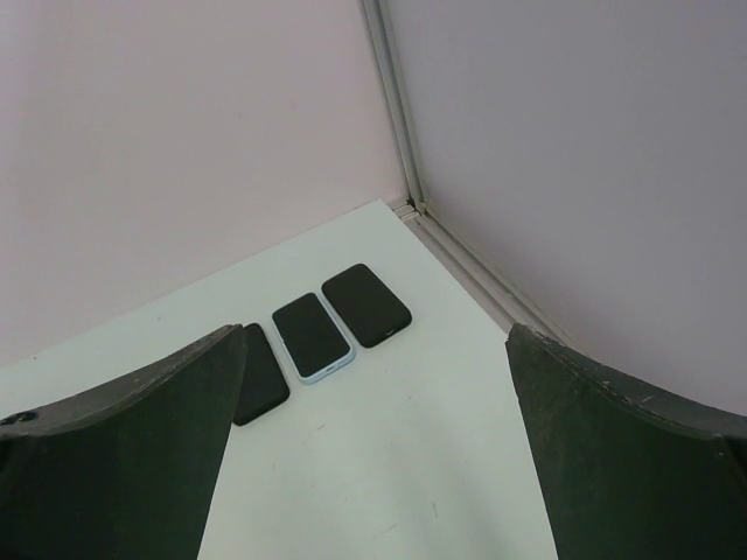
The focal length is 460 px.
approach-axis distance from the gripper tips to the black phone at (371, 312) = 10.5 in
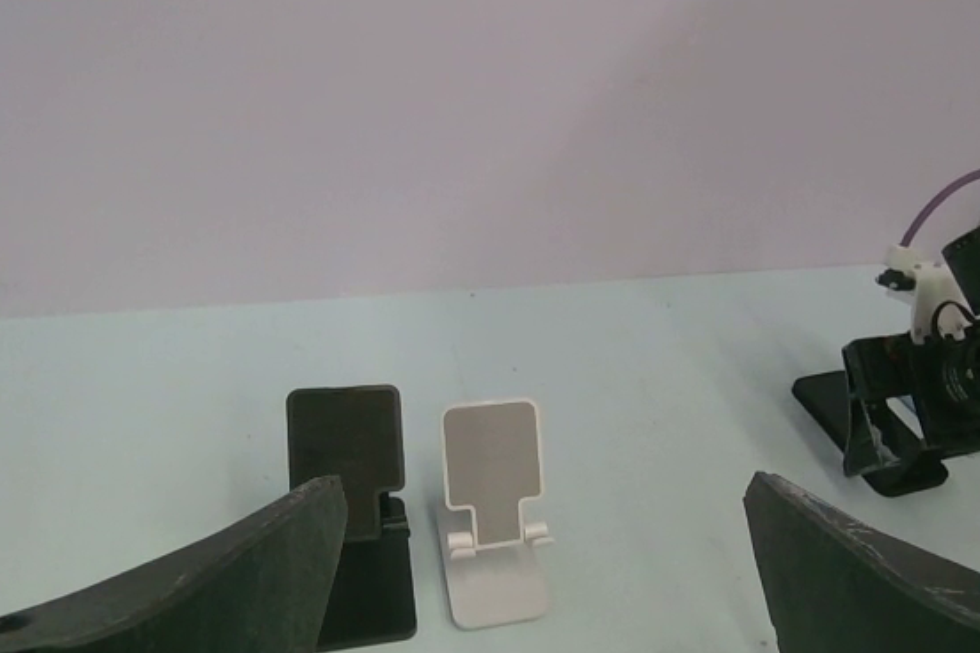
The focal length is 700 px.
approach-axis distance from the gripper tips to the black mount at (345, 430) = 6.7 in
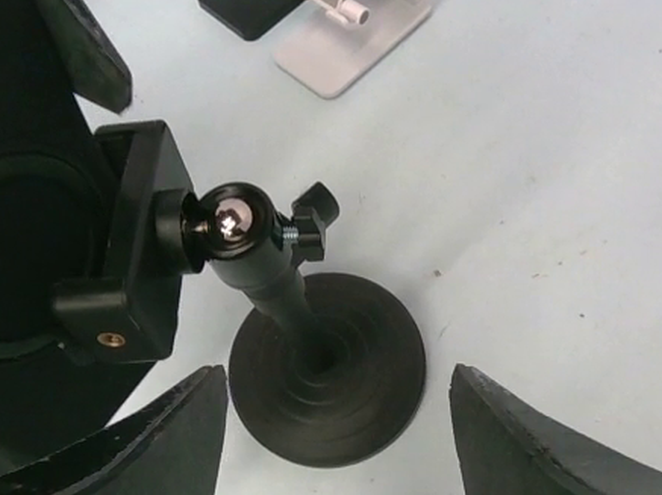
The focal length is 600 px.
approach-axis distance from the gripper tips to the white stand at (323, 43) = 13.4 in
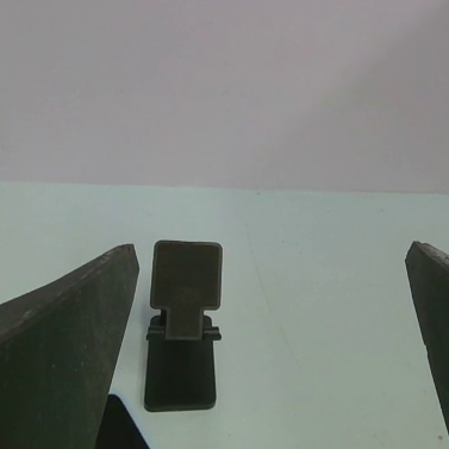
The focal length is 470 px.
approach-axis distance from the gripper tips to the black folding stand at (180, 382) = 2.5 in
